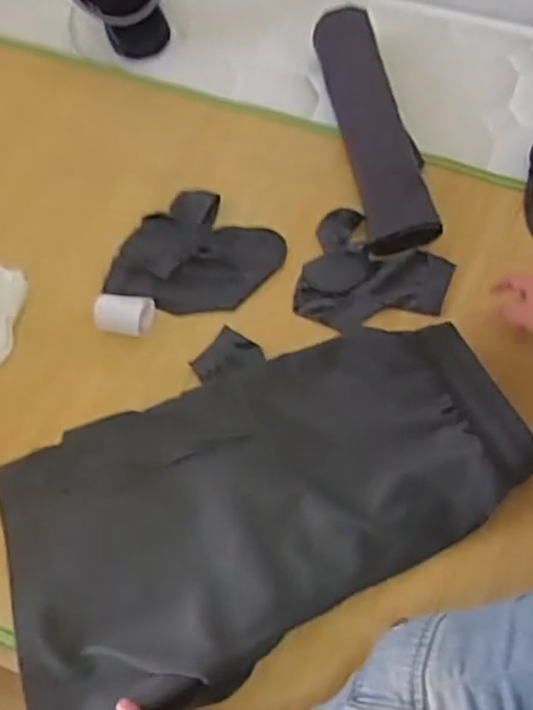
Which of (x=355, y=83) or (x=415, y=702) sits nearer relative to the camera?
(x=415, y=702)

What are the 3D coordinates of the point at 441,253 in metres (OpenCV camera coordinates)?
(0.219, -0.124, 0.877)

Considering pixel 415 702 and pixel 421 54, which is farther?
pixel 421 54

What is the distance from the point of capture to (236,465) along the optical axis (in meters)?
0.739

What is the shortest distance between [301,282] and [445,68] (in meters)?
0.439

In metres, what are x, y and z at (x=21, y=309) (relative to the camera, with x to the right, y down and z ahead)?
(-0.296, -0.051, 0.897)

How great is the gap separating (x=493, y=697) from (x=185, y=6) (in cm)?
106.5

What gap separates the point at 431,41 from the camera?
1091 millimetres

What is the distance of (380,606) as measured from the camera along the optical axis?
2.217ft

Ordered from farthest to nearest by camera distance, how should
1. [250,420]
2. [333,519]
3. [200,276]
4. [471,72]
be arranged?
[471,72], [200,276], [250,420], [333,519]

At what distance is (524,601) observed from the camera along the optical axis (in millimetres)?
567

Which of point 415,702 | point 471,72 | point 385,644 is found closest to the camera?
point 415,702

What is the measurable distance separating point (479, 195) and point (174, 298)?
16.42 inches

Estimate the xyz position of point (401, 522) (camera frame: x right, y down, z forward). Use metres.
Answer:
(0.137, 0.171, 0.692)

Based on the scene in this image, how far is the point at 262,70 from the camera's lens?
3.658 feet

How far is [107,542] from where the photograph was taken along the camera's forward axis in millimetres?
729

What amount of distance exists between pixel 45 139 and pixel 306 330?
18.28 inches

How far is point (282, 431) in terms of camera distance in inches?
29.28

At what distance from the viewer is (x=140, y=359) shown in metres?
0.874

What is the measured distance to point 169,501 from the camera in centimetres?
74.2

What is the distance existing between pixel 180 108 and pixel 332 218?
30.6 centimetres

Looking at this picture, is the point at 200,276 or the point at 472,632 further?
the point at 200,276

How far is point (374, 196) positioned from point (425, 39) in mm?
333
